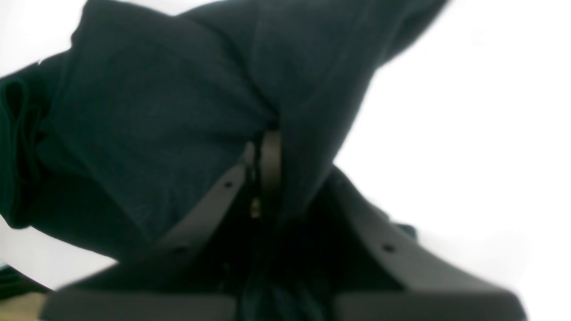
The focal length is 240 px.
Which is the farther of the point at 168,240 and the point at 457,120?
the point at 457,120

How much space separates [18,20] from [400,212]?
0.46 metres

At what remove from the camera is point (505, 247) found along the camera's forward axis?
5.51 inches

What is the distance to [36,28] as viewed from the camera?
0.27 m

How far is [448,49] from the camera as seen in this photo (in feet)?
0.46

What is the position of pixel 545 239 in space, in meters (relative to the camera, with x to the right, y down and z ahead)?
(0.144, 0.044, 0.133)

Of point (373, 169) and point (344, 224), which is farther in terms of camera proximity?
point (373, 169)

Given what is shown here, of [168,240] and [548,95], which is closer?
[168,240]

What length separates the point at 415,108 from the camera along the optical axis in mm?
149

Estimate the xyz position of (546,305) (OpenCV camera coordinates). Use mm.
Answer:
(148, 82, 135)

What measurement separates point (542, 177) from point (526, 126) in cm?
2.9

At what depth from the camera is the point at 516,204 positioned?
136 mm

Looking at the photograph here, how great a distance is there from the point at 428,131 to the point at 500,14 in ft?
0.23

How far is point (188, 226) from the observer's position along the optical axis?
0.209 ft

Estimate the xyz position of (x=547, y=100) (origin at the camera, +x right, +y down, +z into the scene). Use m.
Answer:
(0.139, -0.032, 0.127)

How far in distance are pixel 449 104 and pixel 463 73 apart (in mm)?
18

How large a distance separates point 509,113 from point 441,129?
33 mm

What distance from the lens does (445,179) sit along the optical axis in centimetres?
14.7

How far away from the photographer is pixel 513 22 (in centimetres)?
12.8

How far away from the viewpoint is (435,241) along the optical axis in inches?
5.97
